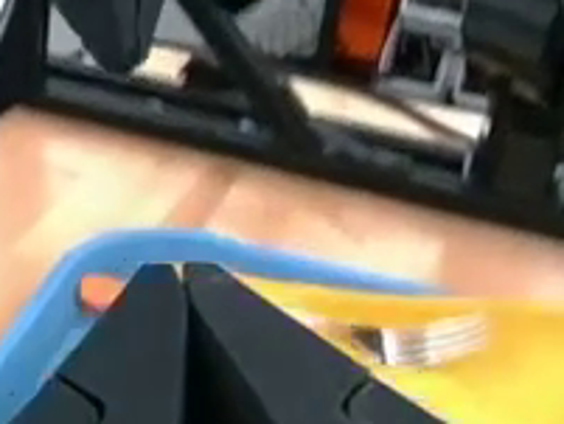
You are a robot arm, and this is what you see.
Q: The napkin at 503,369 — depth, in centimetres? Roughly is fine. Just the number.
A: 48
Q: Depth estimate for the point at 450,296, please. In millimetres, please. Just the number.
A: 513
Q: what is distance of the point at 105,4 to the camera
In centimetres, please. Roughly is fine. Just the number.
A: 25
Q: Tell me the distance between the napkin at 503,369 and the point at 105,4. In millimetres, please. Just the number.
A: 305
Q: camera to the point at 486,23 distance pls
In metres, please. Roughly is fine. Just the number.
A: 0.59
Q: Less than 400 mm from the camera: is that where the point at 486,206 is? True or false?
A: false
